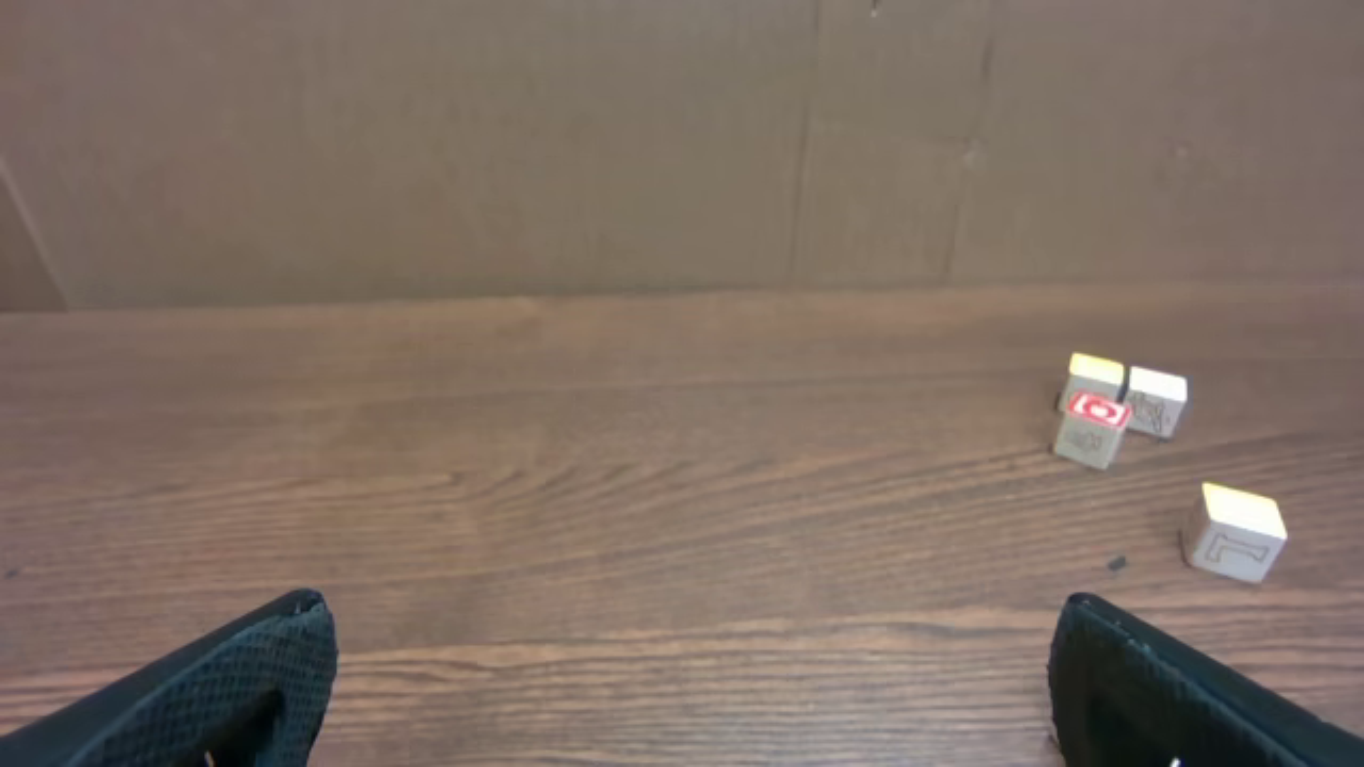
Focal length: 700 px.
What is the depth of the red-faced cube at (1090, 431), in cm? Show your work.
Real span ≈ 4.0 cm
Endpoints: (1080, 460), (1103, 396)
Apparent span = √((1103 − 1080)² + (460 − 396)²) = 68 px
Distance from the camera = focal length × real span / apparent span = 700 × 4.0 / 68 = 41.2 cm
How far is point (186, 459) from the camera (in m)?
0.400
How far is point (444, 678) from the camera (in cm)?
27.6
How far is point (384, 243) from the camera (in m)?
0.592
